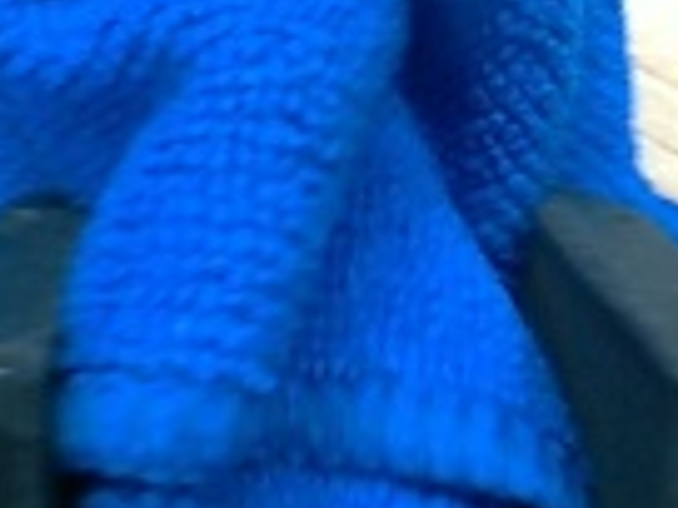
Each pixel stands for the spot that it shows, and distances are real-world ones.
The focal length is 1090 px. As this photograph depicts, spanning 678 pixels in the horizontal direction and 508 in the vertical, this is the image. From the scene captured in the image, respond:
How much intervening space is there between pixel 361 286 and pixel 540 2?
0.090ft

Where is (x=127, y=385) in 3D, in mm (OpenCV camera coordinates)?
(-15, 9, 74)

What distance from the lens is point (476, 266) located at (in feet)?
0.30

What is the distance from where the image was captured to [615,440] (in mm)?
81

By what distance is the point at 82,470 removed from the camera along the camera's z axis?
0.07m

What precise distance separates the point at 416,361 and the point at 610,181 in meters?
0.03

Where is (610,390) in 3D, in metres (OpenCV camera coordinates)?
(0.019, 0.010, 0.082)

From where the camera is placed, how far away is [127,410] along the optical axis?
0.07m

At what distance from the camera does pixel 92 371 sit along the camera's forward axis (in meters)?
0.07

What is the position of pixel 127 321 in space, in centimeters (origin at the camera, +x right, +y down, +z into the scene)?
(-1.5, 0.5, 7.7)

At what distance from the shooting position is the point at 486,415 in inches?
3.35

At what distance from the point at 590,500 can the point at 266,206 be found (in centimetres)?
3.3

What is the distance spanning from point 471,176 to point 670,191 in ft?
0.12

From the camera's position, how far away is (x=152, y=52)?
3.32 inches

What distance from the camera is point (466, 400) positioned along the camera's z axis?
85 millimetres

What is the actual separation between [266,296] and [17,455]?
0.02m

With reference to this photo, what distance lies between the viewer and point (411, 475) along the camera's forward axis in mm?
84
